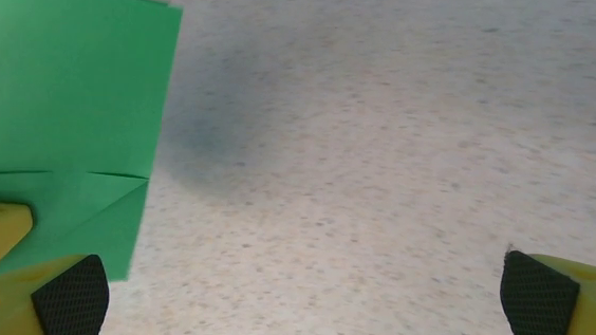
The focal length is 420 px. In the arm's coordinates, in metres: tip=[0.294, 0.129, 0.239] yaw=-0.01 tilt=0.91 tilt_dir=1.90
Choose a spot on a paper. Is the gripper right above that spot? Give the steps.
Paper: pixel (59, 91)
Going straight down, the gripper lands at: (437, 281)
Error right in the image: about -0.147 m
Error up in the image: about 0.090 m
Image right, in the arm's axes = (cos(yaw), sin(yaw)) = (cos(-0.01), sin(-0.01)) = (1.000, -0.010)
Image up, in the arm's axes = (-sin(yaw), cos(yaw)) = (0.010, 1.000)
Move = error right * image right + error up * image up = -0.147 * (1.000, -0.010) + 0.090 * (0.010, 1.000) = (-0.146, 0.091) m
New position = tip + move = (0.294, 0.129) + (-0.146, 0.091) = (0.148, 0.220) m
Length of the move = sqrt((-0.146)^2 + 0.091^2) = 0.172 m
Lined up (within 0.02 m)? 0.172 >= 0.02, so no
